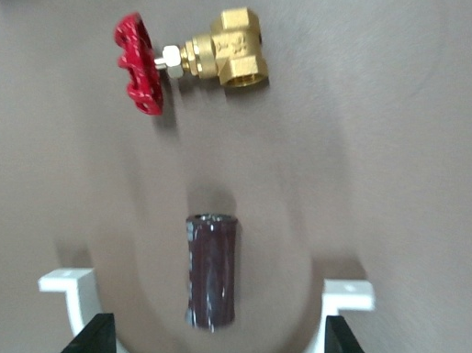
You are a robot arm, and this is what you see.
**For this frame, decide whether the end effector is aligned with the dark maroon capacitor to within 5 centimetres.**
yes

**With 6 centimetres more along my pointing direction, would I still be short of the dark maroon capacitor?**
no

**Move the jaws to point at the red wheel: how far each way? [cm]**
4.0 to the left; 12.8 up

